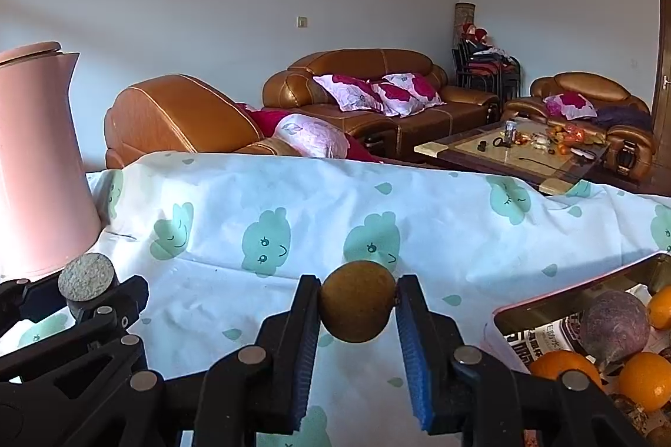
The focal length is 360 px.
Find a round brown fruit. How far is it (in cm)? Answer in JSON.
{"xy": [358, 300], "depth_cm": 10.8}
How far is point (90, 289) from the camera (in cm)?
13.0
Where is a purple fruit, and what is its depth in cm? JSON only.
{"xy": [615, 324], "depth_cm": 16.2}
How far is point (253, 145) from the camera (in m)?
1.130
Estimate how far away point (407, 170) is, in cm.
31.8
